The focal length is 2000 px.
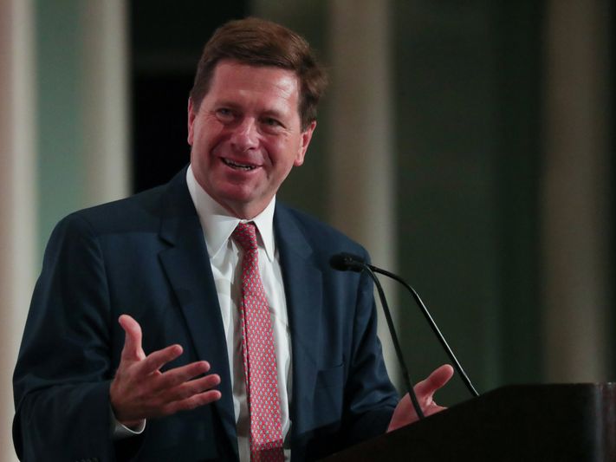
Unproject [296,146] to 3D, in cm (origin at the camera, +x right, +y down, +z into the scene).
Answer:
(-2, -18, 434)

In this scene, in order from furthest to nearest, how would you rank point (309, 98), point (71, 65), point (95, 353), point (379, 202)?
1. point (379, 202)
2. point (71, 65)
3. point (309, 98)
4. point (95, 353)

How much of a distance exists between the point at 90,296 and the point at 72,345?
13cm

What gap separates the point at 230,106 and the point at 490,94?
7.32 meters

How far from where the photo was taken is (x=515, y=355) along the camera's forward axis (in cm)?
1119

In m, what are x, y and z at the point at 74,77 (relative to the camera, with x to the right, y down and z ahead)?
(-0.90, -0.59, 7.73)

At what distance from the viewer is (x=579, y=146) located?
10651 millimetres

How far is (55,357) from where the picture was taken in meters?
3.58

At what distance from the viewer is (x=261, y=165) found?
4.12 meters

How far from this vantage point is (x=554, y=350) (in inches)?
423

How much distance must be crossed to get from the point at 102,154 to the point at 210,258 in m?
3.81

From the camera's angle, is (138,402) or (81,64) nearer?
(138,402)

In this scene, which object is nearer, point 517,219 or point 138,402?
point 138,402

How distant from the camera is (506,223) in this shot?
37.4ft

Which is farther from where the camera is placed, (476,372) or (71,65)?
(476,372)

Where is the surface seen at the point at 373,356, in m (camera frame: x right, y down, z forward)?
(0.14, 0.27, 4.32)

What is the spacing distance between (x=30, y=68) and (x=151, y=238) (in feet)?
12.0

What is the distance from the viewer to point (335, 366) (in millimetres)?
4113

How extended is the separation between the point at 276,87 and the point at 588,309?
6676mm

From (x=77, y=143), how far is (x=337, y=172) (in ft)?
7.63

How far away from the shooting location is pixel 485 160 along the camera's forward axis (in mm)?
11252

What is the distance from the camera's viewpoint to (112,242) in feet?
12.5

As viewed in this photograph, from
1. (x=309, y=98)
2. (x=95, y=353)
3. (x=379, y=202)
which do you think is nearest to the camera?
(x=95, y=353)
